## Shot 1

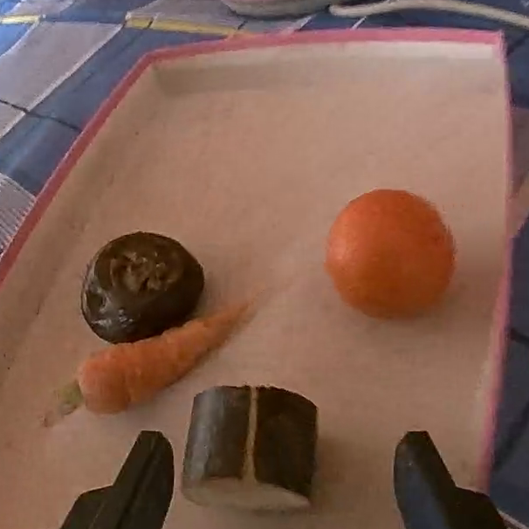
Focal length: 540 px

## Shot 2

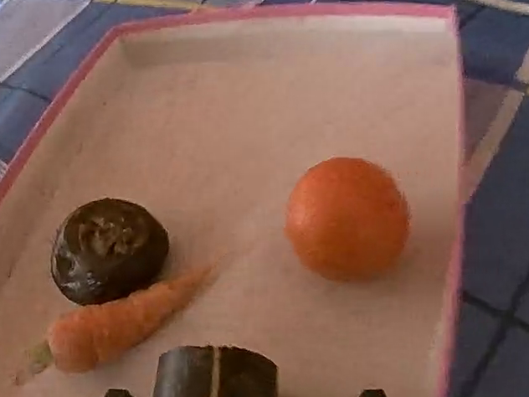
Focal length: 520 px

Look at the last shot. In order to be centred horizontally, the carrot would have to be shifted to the right.
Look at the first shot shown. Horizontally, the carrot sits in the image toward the left.
